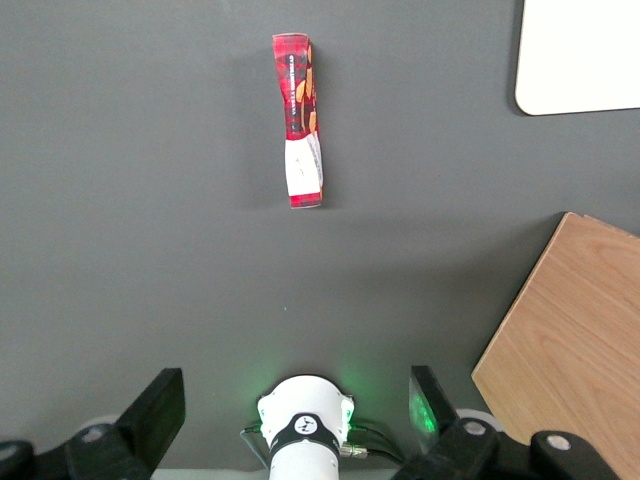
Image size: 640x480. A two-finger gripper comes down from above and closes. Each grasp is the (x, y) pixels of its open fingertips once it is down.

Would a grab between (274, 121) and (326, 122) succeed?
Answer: Yes

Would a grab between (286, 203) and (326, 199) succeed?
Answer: No

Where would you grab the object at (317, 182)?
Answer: [[278, 130], [322, 127]]

